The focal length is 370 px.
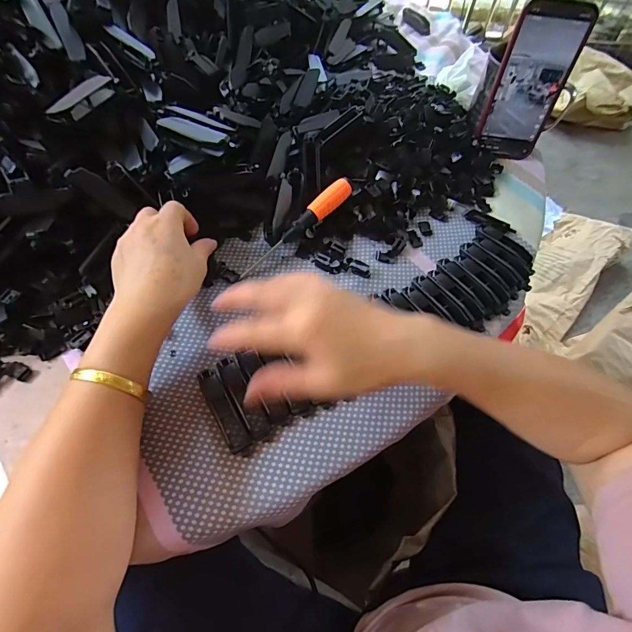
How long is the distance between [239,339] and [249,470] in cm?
10.6

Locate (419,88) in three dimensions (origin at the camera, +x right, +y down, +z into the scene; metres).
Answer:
(0.145, -0.319, 0.514)

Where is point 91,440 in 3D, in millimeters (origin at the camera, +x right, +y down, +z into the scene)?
(-140, 78, 235)

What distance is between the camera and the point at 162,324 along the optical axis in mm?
271

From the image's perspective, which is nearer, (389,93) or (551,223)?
(389,93)

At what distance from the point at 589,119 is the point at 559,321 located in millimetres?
1330

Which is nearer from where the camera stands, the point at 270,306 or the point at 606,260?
the point at 270,306

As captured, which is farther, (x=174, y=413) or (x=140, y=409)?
(x=174, y=413)

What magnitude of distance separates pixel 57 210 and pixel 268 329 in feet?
0.81

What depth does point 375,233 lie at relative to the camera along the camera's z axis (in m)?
0.40

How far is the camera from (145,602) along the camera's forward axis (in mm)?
290

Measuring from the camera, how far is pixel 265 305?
0.853 ft

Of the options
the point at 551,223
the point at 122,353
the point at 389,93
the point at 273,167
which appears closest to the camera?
the point at 122,353

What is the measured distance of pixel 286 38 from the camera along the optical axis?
53.3 cm

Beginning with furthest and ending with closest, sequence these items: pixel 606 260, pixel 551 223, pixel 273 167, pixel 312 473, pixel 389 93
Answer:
pixel 551 223
pixel 606 260
pixel 389 93
pixel 273 167
pixel 312 473

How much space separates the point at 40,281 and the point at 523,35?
54.7cm

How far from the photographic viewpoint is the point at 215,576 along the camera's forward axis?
0.35 m

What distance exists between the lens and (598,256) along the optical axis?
133.4cm

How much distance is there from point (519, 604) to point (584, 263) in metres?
1.38

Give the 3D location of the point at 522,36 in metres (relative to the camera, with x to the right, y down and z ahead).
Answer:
(0.225, -0.303, 0.395)

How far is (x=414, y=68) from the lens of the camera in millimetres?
593

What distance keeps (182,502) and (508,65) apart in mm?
549

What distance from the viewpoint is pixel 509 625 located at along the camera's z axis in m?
0.29
